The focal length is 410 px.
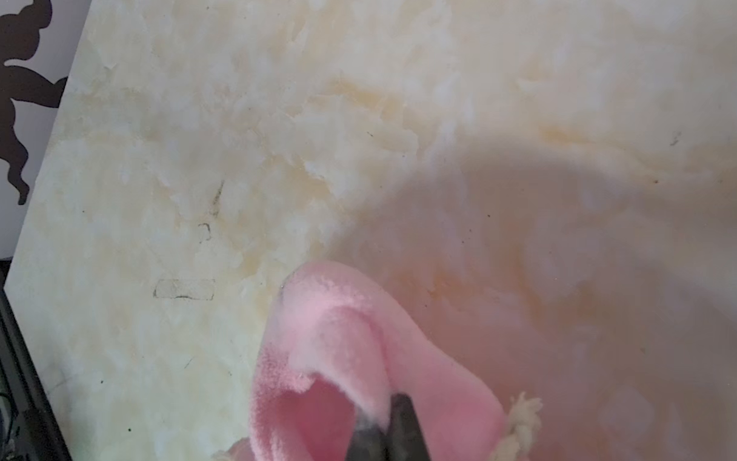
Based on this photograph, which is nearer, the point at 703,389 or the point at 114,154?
the point at 703,389

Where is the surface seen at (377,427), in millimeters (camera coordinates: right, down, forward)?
(2, 36, 86)

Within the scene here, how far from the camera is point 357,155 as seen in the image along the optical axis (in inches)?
8.06

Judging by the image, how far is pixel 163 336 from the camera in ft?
0.97

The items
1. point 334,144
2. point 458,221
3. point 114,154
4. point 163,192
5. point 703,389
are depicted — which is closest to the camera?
point 703,389

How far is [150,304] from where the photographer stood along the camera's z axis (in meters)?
0.31

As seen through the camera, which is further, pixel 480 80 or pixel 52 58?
pixel 52 58

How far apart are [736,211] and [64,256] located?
478 mm

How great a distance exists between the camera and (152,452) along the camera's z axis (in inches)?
11.62

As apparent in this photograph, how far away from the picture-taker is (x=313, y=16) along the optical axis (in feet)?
0.74

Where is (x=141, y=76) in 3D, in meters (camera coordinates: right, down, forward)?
(-0.186, -0.120, 0.332)

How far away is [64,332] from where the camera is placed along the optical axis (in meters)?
0.38

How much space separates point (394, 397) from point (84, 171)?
0.40m

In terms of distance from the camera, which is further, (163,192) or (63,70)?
(63,70)

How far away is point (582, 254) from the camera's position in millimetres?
146

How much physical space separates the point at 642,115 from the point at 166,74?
12.39 inches

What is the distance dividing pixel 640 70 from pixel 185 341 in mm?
286

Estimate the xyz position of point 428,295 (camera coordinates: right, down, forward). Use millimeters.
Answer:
(26, 25, 180)

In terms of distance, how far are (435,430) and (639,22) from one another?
0.473 feet

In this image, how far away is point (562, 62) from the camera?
0.15 m

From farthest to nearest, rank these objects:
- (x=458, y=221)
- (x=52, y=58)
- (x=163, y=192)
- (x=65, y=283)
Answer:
(x=52, y=58)
(x=65, y=283)
(x=163, y=192)
(x=458, y=221)

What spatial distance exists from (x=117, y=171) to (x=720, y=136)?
1.283ft

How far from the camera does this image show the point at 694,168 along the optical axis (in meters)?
0.13
